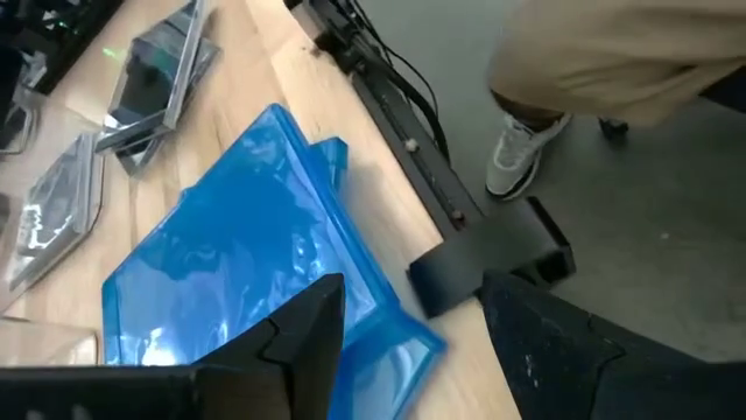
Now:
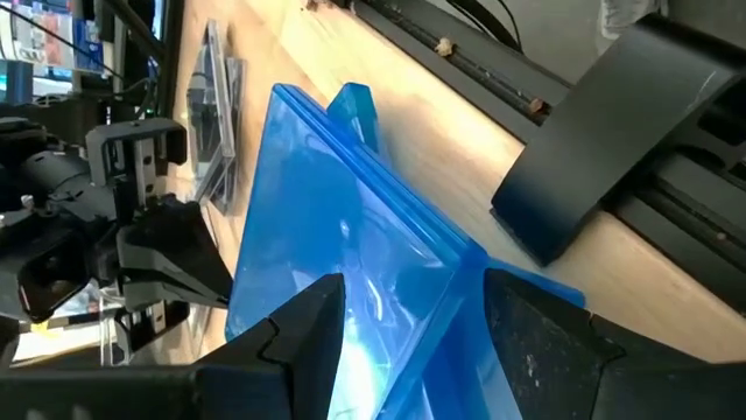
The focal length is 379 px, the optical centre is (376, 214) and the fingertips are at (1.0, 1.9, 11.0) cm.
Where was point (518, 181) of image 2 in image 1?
[431, 261]
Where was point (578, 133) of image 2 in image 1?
[478, 247]
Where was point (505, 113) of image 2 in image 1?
[437, 210]
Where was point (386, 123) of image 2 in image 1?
[350, 175]
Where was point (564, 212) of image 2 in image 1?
[453, 290]
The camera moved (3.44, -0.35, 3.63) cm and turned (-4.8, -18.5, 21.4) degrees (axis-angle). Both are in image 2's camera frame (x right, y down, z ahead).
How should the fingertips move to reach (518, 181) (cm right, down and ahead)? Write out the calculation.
Same point in image 1: (431, 261)
Lens distortion: small
Without the rotation = (431, 261) rotated by (4.8, 18.5, -21.4) degrees = (573, 183)
Parallax in x = 573 - 518 = 55 px
Pixels from centre = 573 - 376 = 197 px
Depth = (focal length * move right - pixels from centre * move ahead) / parallax = (379 * 3.44 - 197 * 3.63) / 55 = (1303.76 - 715.11) / 55 = 588.65 / 55 = 10.7 cm
Right of the camera = (x - centre x) * depth / focal length = (518 - 376) * 10.7 / 379 = 4.0 cm
Down from the camera = (y - centre y) * depth / focal length = (181 - 214) * 10.7 / 379 = -0.9 cm
From the fingertips = (right, down, depth) - fingertips = (4.0, -0.9, 10.7) - (1.0, 1.9, 11.0) = (3.0, -2.8, -0.3) cm
Between the fingers? no
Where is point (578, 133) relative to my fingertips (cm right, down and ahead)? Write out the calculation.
Same point in image 1: (478, 247)
Lens distortion: small
Without the rotation = (478, 247) rotated by (4.8, 18.5, -21.4) degrees = (624, 147)
Parallax in x = 624 - 578 = 46 px
Pixels from centre = 624 - 376 = 248 px
Depth = (focal length * move right - pixels from centre * move ahead) / parallax = (379 * 3.44 - 248 * 3.63) / 46 = (1303.76 - 900.24) / 46 = 403.52 / 46 = 8.8 cm
Right of the camera = (x - centre x) * depth / focal length = (578 - 376) * 8.8 / 379 = 4.7 cm
Down from the camera = (y - centre y) * depth / focal length = (133 - 214) * 8.8 / 379 = -1.9 cm
From the fingertips = (right, down, depth) - fingertips = (4.7, -1.9, 8.8) - (1.0, 1.9, 11.0) = (3.7, -3.8, -2.2) cm
Between the fingers? no
